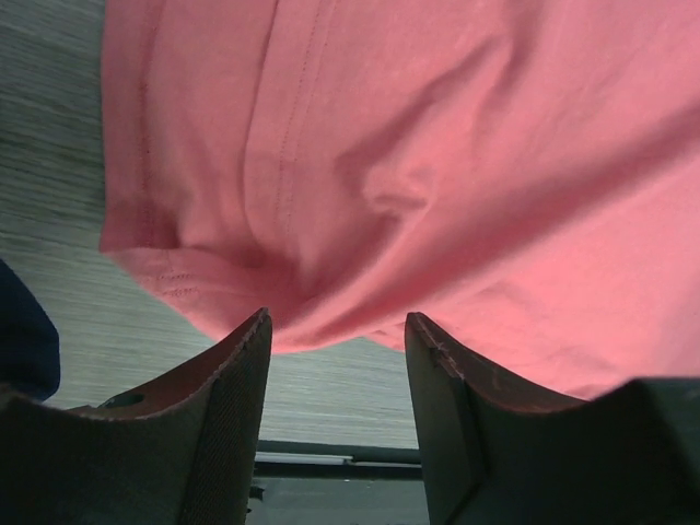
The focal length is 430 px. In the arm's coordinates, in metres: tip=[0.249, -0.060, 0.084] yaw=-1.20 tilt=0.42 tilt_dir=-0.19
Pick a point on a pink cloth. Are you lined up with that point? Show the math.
Pink cloth: pixel (341, 164)
Spot straight below the gripper: (315, 250)
Offset right in the image ≈ 0.015 m
Offset up in the image ≈ 0.034 m
Image right, in the arm's axes = (cos(yaw), sin(yaw)) = (cos(-1.20), sin(-1.20)) = (0.362, -0.932)
Image up, in the arm's axes = (-sin(yaw), cos(yaw)) = (0.932, 0.362)
Move = offset right * image right + offset up * image up = 0.015 * (0.362, -0.932) + 0.034 * (0.932, 0.362) = (0.037, -0.002) m
New position = tip + move = (0.249, -0.060) + (0.037, -0.002) = (0.286, -0.062) m
Length of the move = sqrt(0.037^2 + (-0.002)^2) = 0.037 m
Lined up (within 0.02 m)? 0.037 >= 0.02, so no
